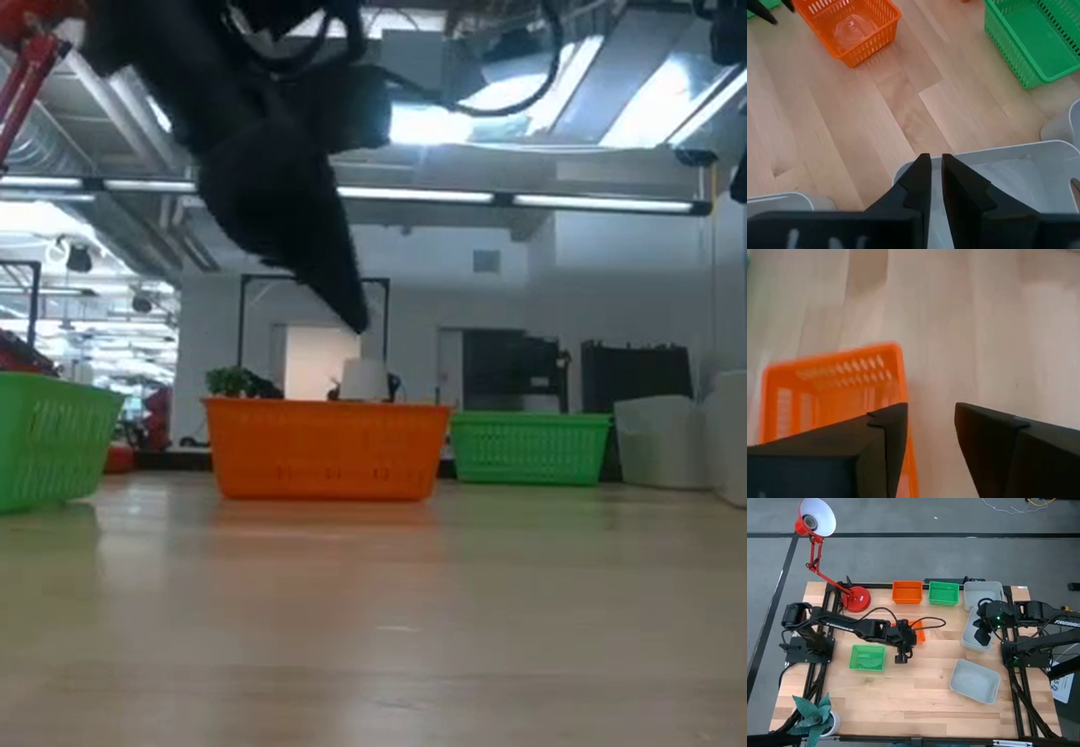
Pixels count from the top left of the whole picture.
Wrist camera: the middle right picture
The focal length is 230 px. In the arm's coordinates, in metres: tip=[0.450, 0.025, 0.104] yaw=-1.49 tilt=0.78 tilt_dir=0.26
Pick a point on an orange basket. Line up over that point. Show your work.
Orange basket: pixel (833, 380)
Spot straight below the gripper: (943, 442)
Gap right in the picture ≈ -0.107 m
Gap up in the picture ≈ 0.060 m
Picture right, in the arm's axes = (cos(yaw), sin(yaw)) = (cos(-1.49), sin(-1.49)) = (0.081, -0.997)
Picture up, in the arm's axes = (-sin(yaw), cos(yaw)) = (0.997, 0.081)
Move = gap right × picture right + gap up × picture up = -0.107 × (0.081, -0.997) + 0.060 × (0.997, 0.081) = (0.051, 0.112) m
New position = tip + move = (0.450, 0.025) + (0.051, 0.112) = (0.501, 0.137) m
Distance to move = √(0.051² + 0.112²) = 0.123 m
Already lined up (within 0.02 m)? 0.123 ≥ 0.02, so no
